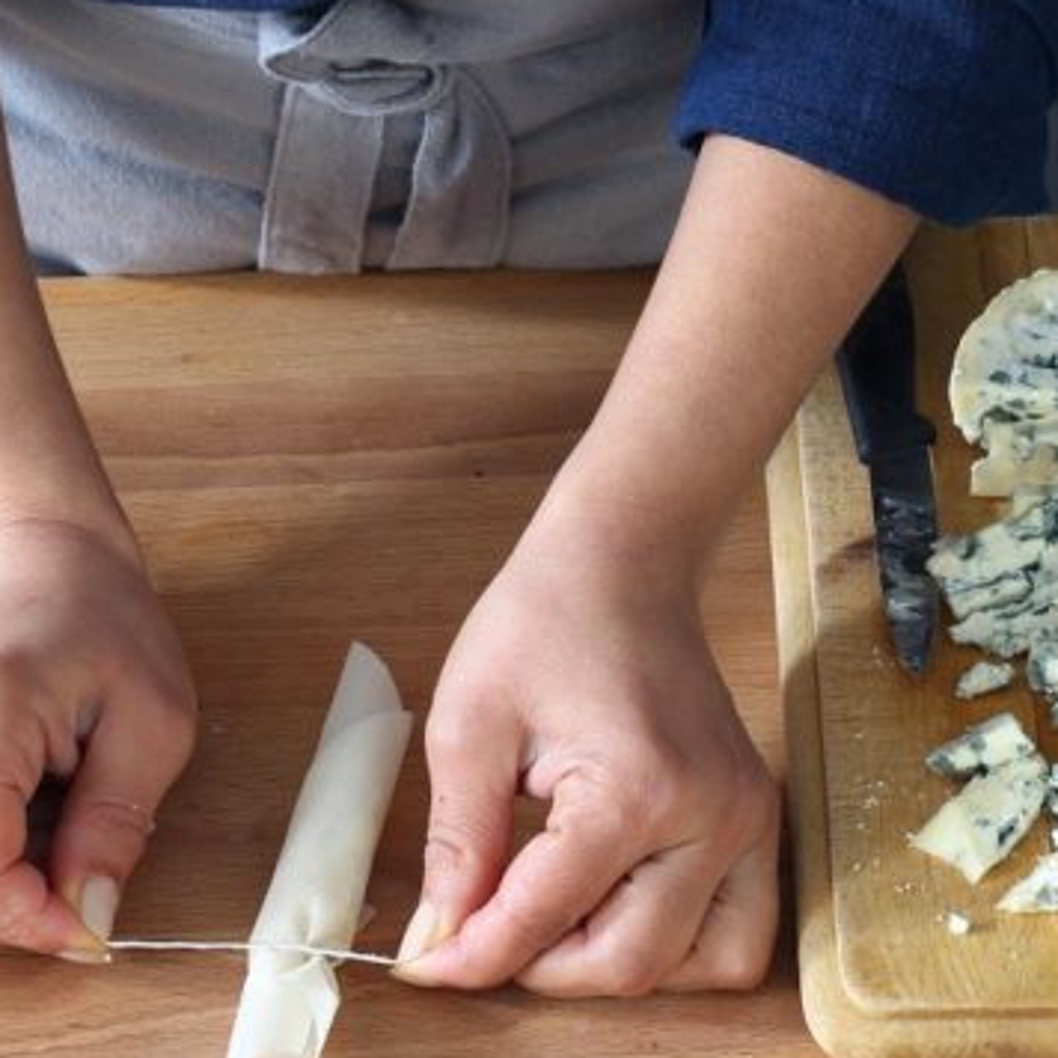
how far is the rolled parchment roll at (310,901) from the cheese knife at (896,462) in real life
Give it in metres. The 3D distance between the cheese knife at (896,462) and the rolled parchment roll at (310,901) comes to 0.24 m.
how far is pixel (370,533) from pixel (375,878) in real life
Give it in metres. The 3D distance between pixel (375,878) and pixel (370,533) comes to 0.14 m.
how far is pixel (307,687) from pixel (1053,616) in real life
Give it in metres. The 3D distance between pixel (1053,616) and pixel (307,687) comes to 0.22 m.
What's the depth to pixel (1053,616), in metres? Seen from the camera, pixel (1053,616) lies at a depth of 1.24 m.
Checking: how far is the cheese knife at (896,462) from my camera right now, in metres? The distance from the camera to the cheese knife at (896,462) is 1.30 m.
